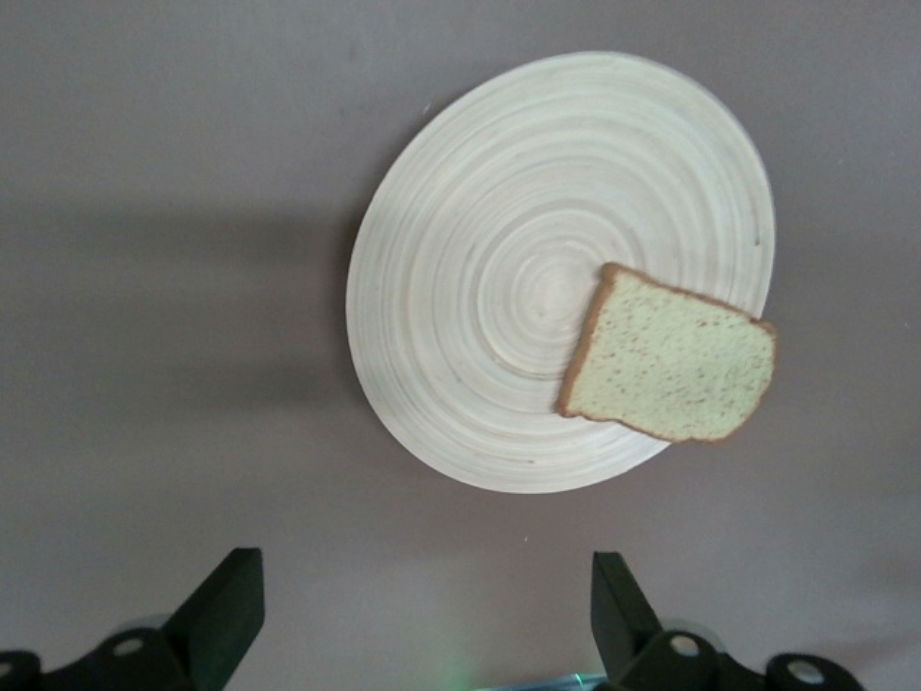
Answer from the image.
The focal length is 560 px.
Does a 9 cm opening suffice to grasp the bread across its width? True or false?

False.

